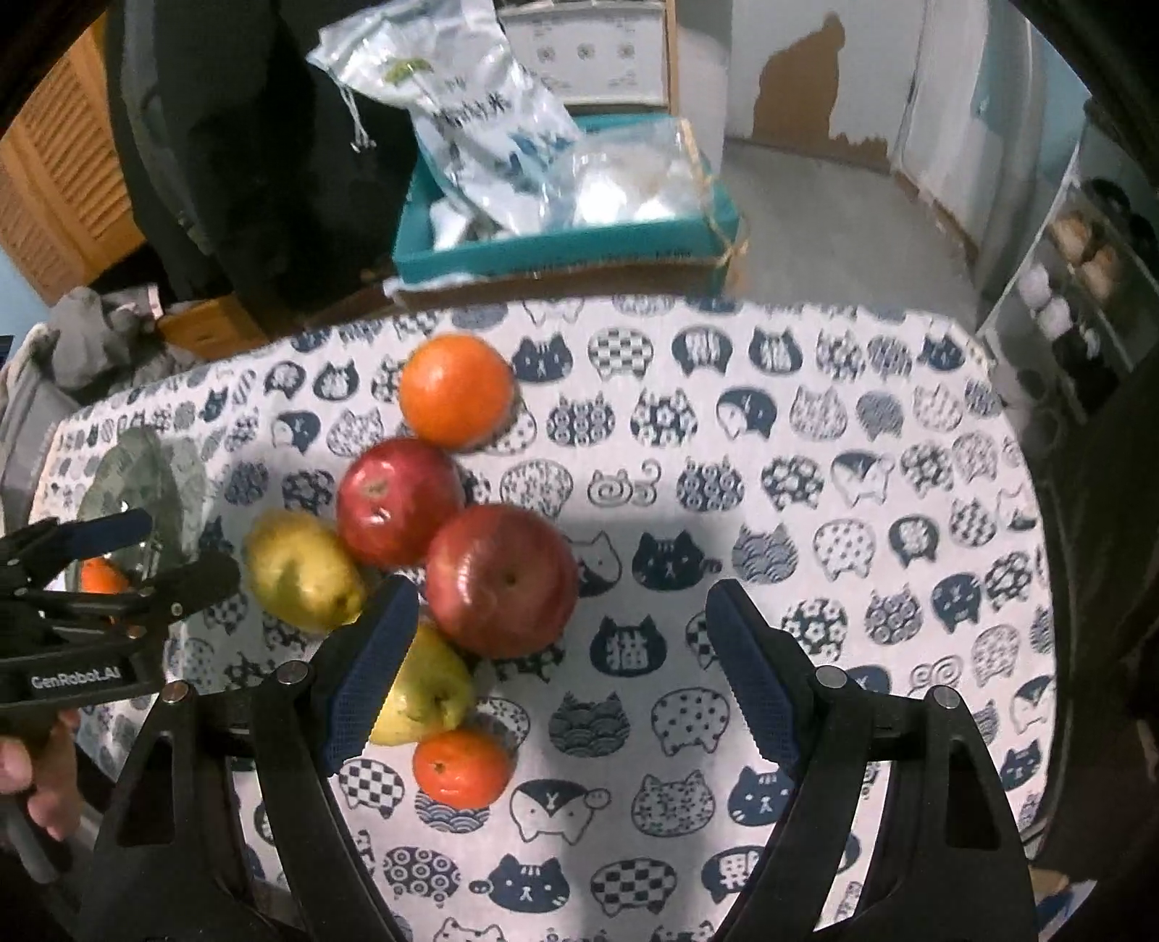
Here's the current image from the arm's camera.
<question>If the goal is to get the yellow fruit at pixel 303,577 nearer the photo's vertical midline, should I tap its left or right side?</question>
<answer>left</answer>
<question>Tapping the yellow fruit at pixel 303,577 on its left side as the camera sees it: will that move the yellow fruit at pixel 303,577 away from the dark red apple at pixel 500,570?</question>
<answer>no</answer>
